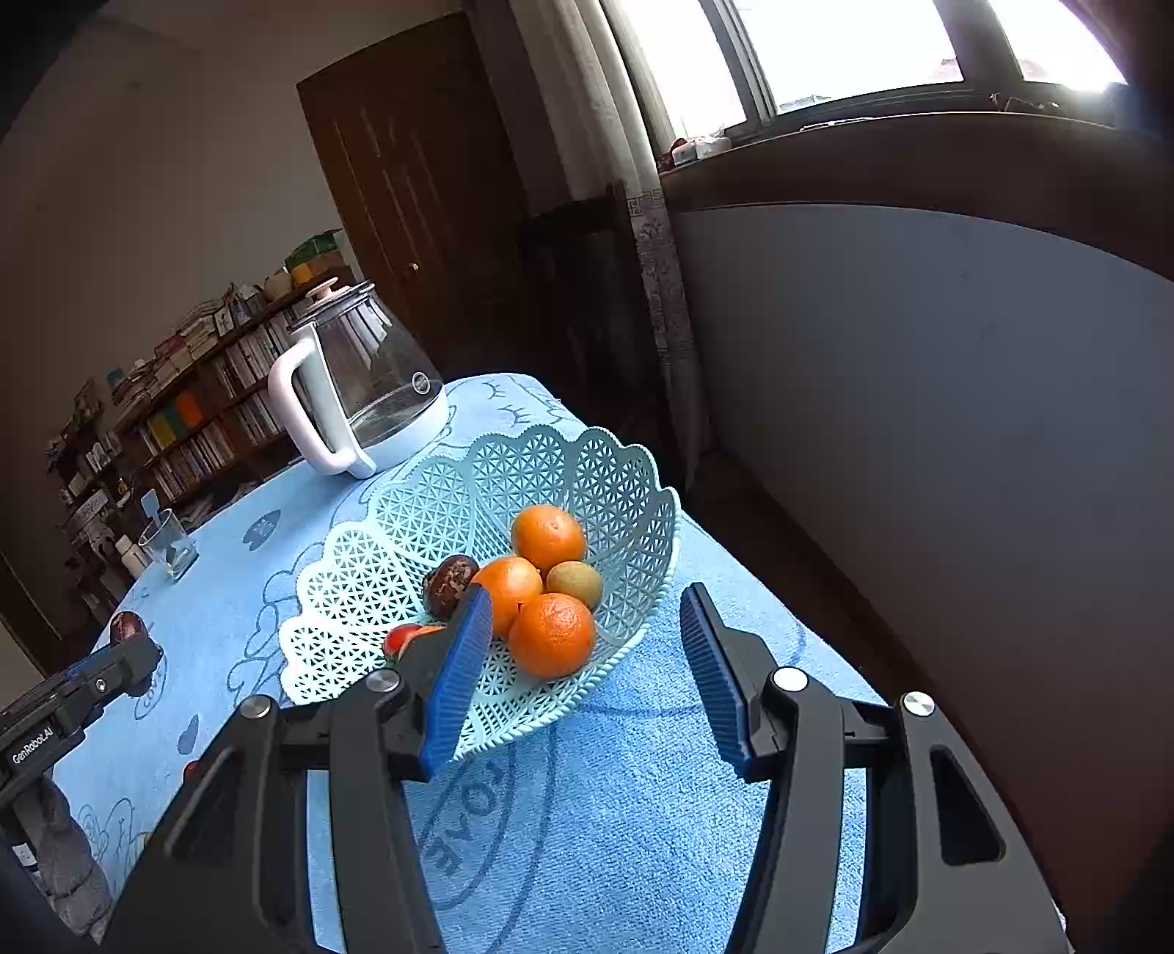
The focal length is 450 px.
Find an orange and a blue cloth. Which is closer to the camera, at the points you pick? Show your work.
Orange: pixel (552, 637), depth ≈ 17.7 cm
Blue cloth: pixel (609, 829), depth ≈ 12.5 cm
Comparison: 12.5 < 17.7
Closer: blue cloth
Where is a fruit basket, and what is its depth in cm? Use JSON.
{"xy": [450, 505], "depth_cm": 29.3}
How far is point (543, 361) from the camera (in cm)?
203.7
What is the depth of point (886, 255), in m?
0.423
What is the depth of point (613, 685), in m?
0.182
